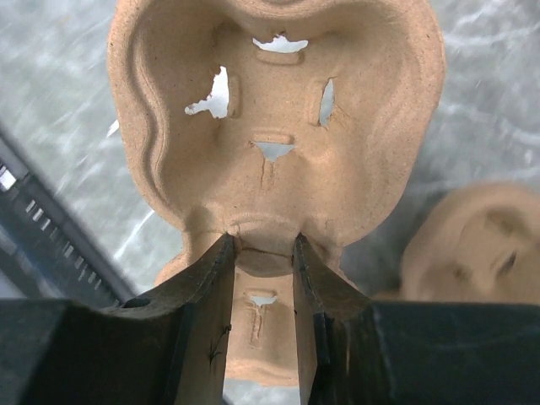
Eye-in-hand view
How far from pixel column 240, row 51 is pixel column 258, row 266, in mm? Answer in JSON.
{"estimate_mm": 93}
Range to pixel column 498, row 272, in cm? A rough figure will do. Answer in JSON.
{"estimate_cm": 24}
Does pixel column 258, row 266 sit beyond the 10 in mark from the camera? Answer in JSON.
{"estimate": false}
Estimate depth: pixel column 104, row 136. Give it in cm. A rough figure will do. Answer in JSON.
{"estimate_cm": 31}
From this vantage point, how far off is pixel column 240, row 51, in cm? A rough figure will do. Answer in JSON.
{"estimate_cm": 14}
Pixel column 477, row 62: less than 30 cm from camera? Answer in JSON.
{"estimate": true}
